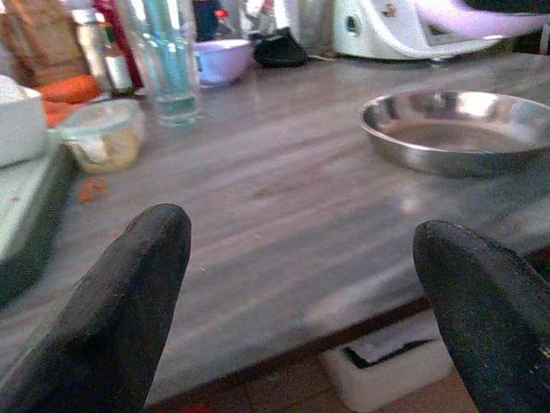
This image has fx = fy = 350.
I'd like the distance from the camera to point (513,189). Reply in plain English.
From the viewpoint of this photo, point (513,189) is 0.228m away.
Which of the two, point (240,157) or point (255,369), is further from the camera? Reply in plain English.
Comparing how far point (240,157) and point (255,369) are from the camera, the farther is point (240,157).
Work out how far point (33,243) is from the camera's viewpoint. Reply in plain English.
Point (33,243) lies at roughly 0.202m from the camera.
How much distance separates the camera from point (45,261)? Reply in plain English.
The depth of point (45,261) is 0.210m.
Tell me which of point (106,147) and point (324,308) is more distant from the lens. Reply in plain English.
Between point (106,147) and point (324,308), the more distant from the lens is point (106,147).
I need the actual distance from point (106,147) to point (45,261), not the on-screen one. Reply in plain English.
Point (106,147) and point (45,261) sit about 0.129m from each other.
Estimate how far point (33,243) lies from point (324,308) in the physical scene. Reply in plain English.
Straight-line distance, point (324,308) to point (33,243): 0.172m.
